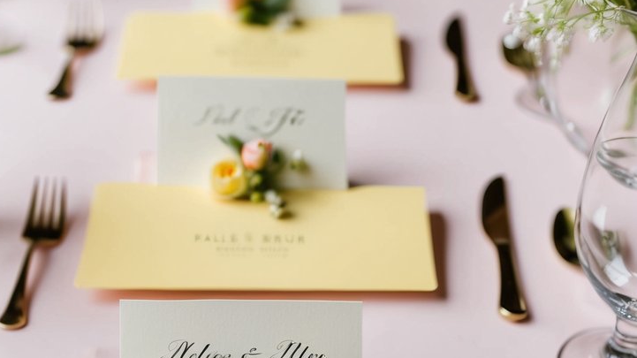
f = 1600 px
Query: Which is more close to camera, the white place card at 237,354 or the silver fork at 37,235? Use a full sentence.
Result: Checking the white place card at 237,354 against the silver fork at 37,235, the one with less depth is the white place card.
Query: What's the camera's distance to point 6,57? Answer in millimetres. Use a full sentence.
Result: The depth of point 6,57 is 1041 millimetres.
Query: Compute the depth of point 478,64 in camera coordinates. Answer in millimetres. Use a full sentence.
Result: Point 478,64 sits 1043 millimetres from the camera.
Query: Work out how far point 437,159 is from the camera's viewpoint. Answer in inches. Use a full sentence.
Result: Point 437,159 sits 36.6 inches from the camera.
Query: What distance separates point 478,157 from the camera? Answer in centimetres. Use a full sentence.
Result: Seen from the camera, point 478,157 lies at a depth of 93.2 centimetres.
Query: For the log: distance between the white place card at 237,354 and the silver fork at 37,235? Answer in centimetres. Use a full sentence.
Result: The vector from the white place card at 237,354 to the silver fork at 37,235 has a length of 18.8 centimetres.
